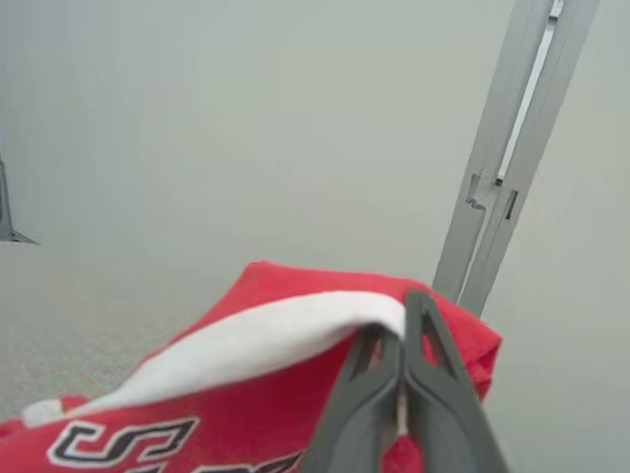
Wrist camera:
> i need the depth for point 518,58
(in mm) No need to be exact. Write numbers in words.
four hundred eighty-nine millimetres
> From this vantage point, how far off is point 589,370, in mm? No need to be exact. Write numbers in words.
five hundred twelve millimetres
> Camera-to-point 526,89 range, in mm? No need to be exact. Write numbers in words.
four hundred ninety-three millimetres
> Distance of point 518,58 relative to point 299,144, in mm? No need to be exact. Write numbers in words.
three hundred two millimetres
